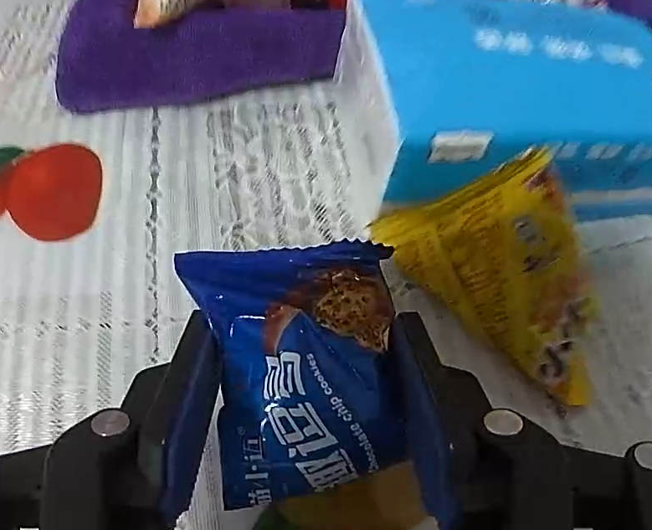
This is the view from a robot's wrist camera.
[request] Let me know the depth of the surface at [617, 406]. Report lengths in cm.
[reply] Its depth is about 15.6 cm.
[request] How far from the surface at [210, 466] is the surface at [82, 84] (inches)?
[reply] ~6.7 in
